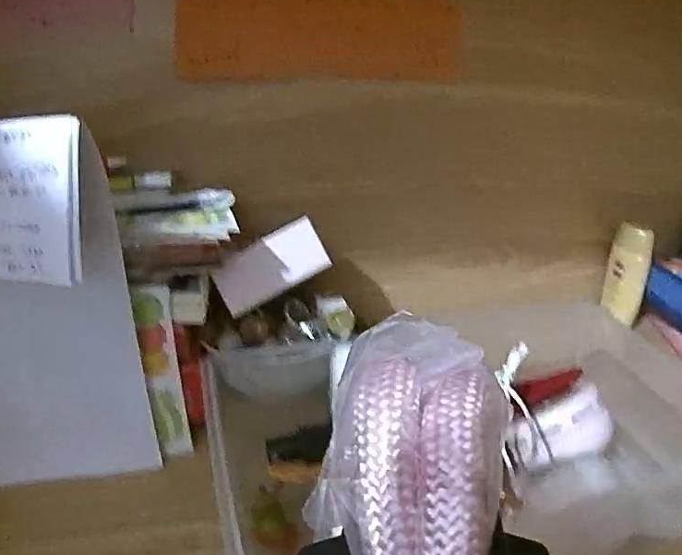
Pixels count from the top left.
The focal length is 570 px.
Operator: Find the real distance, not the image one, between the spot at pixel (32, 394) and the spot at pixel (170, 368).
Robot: 8.4 cm
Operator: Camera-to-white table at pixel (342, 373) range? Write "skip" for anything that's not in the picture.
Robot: skip
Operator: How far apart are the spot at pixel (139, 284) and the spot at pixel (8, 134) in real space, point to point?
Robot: 12.1 cm
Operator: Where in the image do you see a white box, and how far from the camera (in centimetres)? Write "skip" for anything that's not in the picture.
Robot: (278, 257), 35.1 cm
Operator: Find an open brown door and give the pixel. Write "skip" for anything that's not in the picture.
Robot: skip
